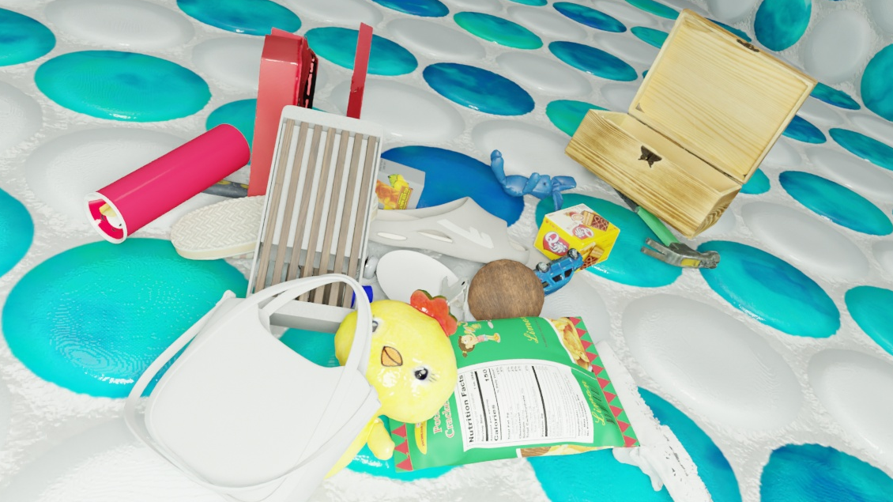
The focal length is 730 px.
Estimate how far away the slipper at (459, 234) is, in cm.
104.9
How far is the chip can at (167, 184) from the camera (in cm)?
95.1
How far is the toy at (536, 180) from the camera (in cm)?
126.0
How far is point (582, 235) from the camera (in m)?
1.12
